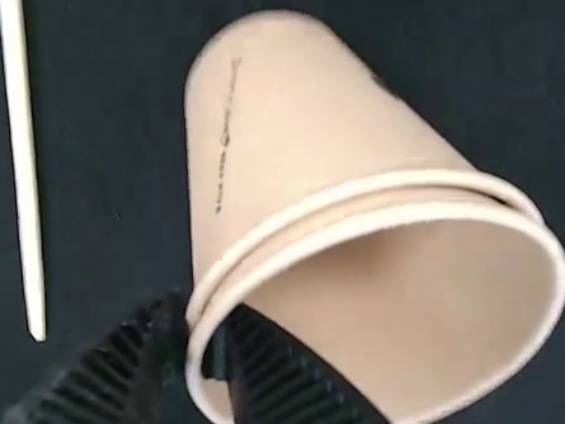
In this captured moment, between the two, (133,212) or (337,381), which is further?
(133,212)

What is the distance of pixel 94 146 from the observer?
7.44 inches

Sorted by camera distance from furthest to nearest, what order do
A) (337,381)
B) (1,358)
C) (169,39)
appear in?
(1,358) > (169,39) > (337,381)

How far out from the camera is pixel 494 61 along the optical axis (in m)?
0.186

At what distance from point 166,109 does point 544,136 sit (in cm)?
12.3

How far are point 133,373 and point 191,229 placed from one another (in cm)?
10.6

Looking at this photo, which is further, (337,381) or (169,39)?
(169,39)

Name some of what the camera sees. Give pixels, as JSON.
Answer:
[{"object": "held cup", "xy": [345, 227]}]

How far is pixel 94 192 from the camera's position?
0.196 m

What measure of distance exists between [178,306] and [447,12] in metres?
0.120

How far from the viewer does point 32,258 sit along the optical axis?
205mm

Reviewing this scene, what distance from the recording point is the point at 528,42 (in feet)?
0.605

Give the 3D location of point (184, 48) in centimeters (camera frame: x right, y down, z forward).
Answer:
(-3.0, -5.0, 17.7)

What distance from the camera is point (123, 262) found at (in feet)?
0.688

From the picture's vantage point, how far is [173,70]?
180 mm

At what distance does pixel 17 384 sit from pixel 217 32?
16.8cm

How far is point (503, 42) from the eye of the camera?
0.603ft

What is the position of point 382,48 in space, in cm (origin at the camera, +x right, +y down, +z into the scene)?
(3.0, -5.0, 18.2)
